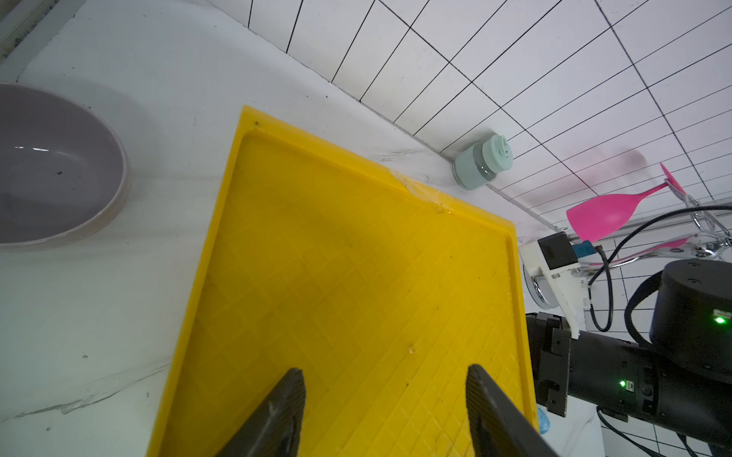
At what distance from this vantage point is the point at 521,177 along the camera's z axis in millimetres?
597

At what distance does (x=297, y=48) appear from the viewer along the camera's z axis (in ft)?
1.339

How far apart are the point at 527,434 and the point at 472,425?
27 mm

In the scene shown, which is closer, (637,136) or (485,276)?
(485,276)

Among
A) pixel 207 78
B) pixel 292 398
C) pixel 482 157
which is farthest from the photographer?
pixel 482 157

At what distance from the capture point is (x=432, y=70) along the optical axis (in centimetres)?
40.8

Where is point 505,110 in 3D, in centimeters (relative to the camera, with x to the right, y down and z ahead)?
(25.0, -19.8, 44.9)

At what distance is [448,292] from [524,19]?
377 mm

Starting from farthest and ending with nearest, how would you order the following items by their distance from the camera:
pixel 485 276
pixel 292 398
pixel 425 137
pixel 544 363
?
pixel 425 137, pixel 544 363, pixel 485 276, pixel 292 398

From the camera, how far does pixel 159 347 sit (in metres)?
0.251

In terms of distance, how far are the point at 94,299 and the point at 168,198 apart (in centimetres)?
10.2

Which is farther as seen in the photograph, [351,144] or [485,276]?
[351,144]

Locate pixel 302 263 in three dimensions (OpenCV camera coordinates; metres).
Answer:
(-0.027, 0.014, 0.114)

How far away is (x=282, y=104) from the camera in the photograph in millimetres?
378

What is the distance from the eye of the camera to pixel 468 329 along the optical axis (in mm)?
156

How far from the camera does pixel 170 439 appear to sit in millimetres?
80

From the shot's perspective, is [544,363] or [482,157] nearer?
[544,363]

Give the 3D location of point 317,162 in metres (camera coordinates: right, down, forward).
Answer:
(-0.023, -0.030, 0.129)

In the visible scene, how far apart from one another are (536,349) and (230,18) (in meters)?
0.527

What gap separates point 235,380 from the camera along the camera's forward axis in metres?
0.092

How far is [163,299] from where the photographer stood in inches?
10.24

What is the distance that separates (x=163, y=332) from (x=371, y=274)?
241 millimetres

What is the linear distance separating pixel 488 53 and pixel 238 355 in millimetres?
457
